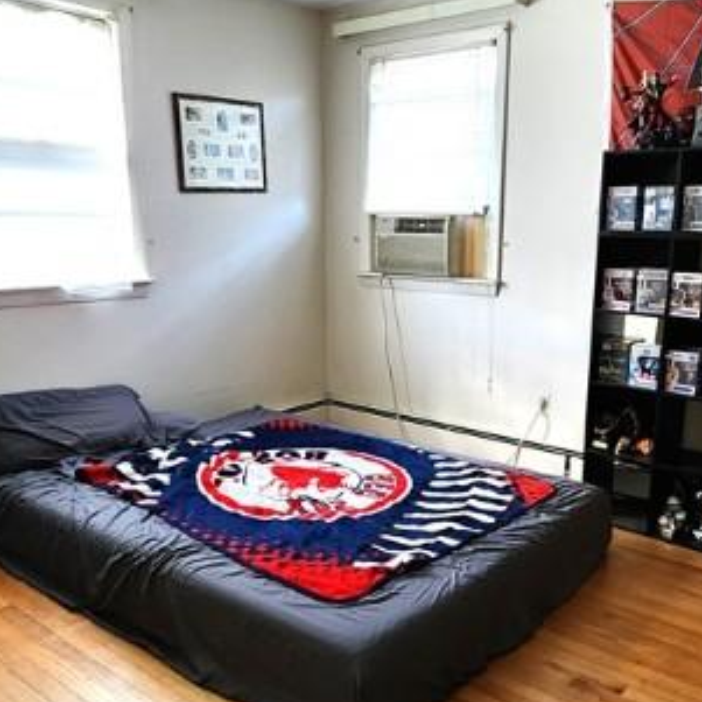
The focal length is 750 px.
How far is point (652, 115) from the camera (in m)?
3.195
